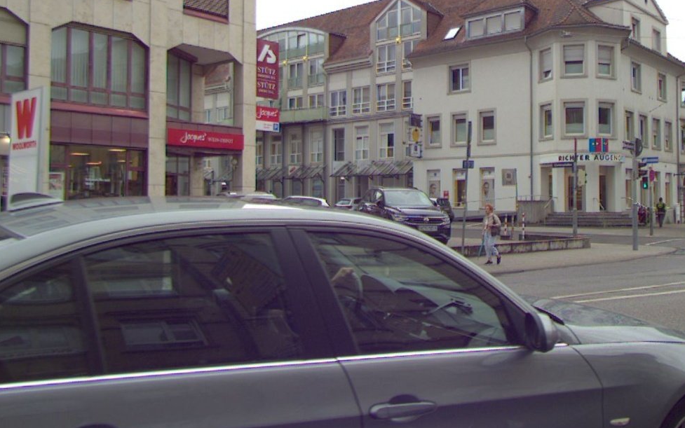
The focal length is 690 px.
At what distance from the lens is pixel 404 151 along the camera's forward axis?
4956 centimetres

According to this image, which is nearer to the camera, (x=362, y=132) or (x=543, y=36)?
(x=543, y=36)

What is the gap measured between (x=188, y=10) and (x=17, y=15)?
20.9 ft

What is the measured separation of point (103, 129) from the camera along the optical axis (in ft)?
80.3

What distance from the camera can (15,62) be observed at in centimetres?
2276

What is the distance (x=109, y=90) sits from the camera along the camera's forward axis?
25150 millimetres

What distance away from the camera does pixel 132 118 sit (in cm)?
2525

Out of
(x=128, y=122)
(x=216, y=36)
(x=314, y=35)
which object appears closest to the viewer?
(x=128, y=122)

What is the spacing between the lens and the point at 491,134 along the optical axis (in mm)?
43126

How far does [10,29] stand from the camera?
22306mm

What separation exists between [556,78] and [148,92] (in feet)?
78.5

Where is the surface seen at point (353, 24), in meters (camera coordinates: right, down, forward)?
(0.90, -14.92, 55.75)

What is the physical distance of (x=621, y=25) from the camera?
38.8m

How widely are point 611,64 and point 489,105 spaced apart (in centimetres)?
789

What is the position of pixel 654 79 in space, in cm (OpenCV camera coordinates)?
(2200, -907, 4694)

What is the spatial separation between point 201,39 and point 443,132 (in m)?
22.2

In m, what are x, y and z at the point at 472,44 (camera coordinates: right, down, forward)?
(8.43, -10.53, 43.74)

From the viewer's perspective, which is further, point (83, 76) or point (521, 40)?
point (521, 40)

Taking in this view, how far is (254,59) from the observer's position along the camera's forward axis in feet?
97.0

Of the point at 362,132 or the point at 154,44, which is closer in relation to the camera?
the point at 154,44

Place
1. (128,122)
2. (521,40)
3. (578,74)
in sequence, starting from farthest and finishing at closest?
(521,40) → (578,74) → (128,122)

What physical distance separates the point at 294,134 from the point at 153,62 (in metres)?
32.3

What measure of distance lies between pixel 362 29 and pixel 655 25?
860 inches
